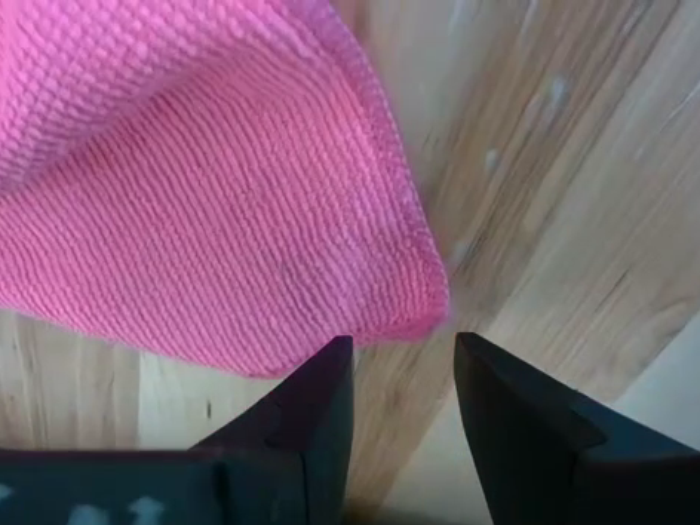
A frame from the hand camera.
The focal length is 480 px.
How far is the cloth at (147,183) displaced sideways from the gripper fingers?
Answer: 55 millimeters to the left.
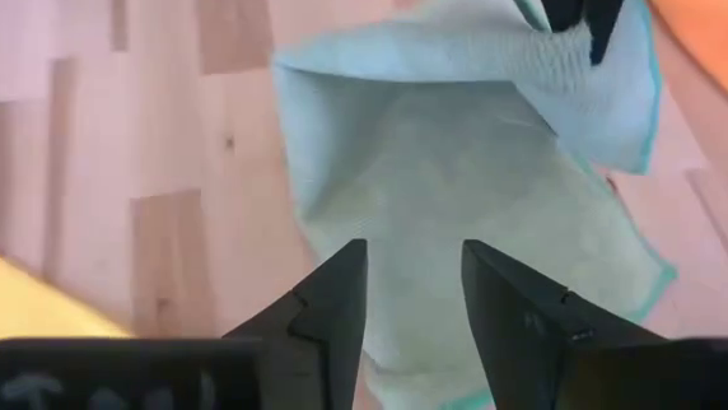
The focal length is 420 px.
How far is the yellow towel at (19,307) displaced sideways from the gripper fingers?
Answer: 182 millimeters to the left.
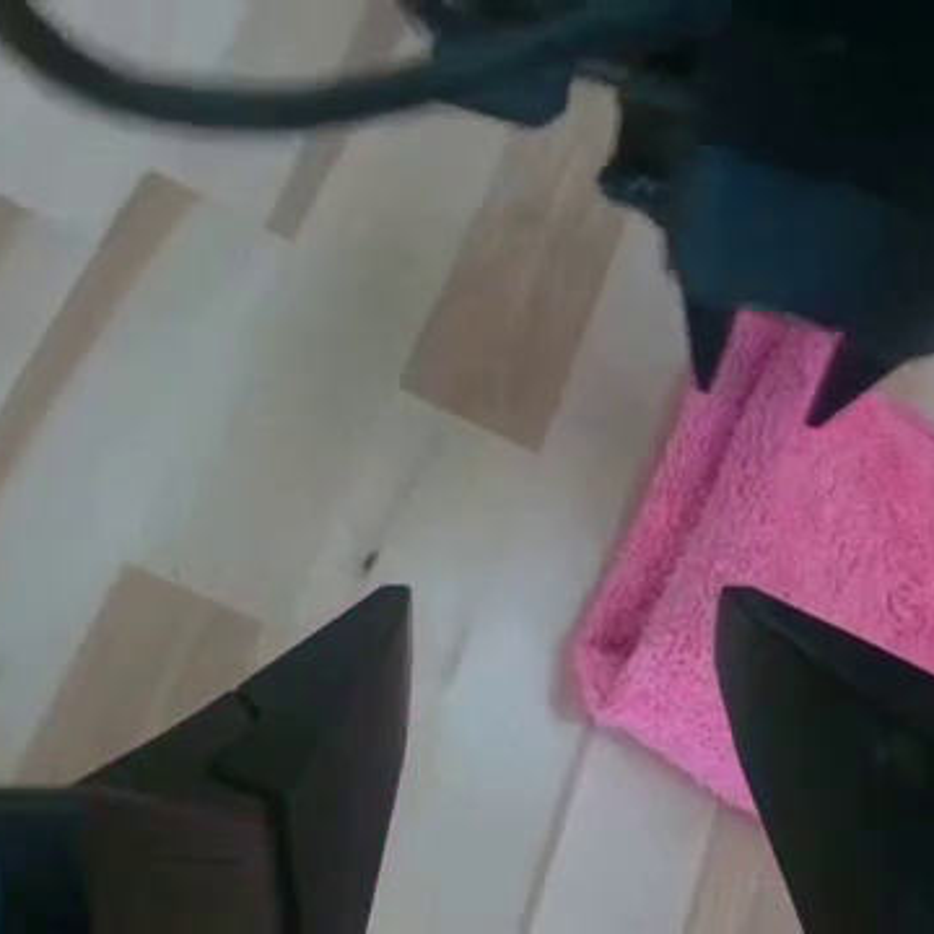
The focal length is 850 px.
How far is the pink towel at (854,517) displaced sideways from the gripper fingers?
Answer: 110 millimeters to the right.
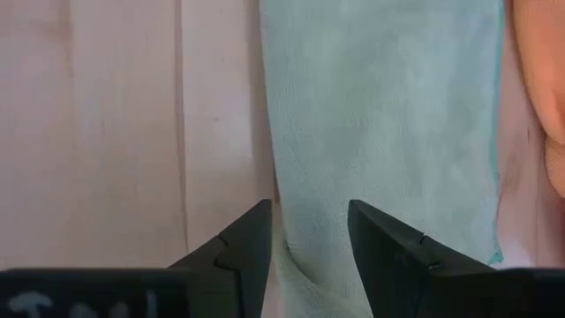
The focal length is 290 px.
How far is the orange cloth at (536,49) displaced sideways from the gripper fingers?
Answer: 180 millimeters to the right.
